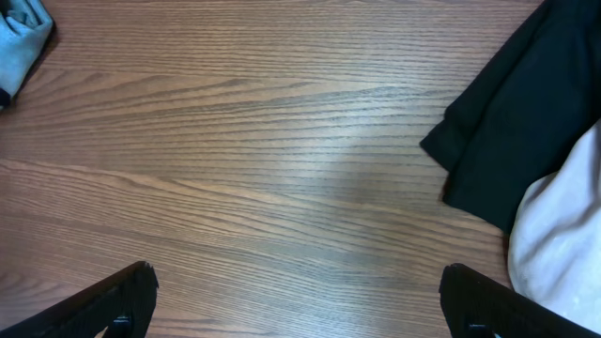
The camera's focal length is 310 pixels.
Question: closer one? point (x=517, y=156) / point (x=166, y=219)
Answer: point (x=517, y=156)

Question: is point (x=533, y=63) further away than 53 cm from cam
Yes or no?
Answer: no

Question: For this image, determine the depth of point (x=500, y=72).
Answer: around 26.7 cm

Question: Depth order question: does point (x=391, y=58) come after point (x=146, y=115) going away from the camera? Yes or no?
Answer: no

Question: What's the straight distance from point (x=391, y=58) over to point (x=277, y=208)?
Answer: around 19.3 cm

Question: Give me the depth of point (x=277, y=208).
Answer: around 33.4 cm

